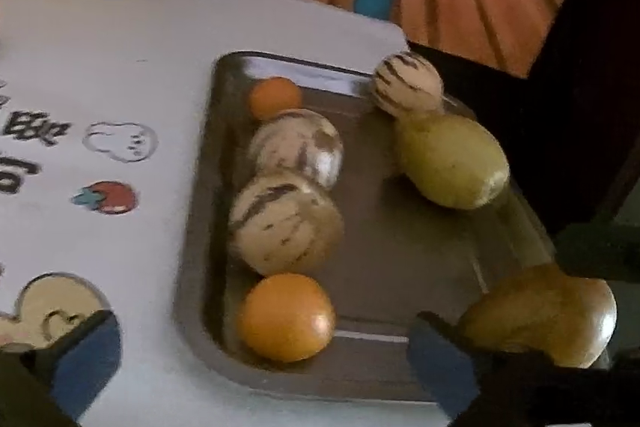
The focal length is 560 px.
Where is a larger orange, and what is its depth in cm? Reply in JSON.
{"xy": [287, 316], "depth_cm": 19.6}
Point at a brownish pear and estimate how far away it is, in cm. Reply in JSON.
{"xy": [544, 315], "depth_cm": 19.7}
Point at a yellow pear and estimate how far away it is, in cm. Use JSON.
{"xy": [452, 161], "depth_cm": 29.8}
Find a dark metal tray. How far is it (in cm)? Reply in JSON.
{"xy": [196, 266], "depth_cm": 22.3}
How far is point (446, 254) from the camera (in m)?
0.293
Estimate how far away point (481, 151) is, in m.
0.299
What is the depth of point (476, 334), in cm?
21.2
